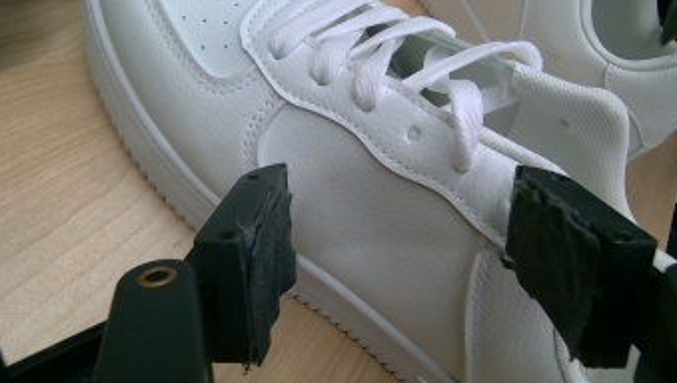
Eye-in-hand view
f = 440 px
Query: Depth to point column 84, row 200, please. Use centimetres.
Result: From the viewpoint of this photo, point column 84, row 200 is 15.9 centimetres away.
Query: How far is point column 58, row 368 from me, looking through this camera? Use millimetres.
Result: Looking through the camera, point column 58, row 368 is about 62 millimetres away.
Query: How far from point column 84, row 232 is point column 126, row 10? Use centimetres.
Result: The distance from point column 126, row 10 to point column 84, row 232 is 7.7 centimetres.
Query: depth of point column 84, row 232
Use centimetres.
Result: From the lens, point column 84, row 232 is about 15.5 centimetres away.
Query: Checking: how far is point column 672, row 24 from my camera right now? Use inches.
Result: Point column 672, row 24 appears at a camera distance of 7.1 inches.
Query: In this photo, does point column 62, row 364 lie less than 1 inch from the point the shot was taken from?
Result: Nope.
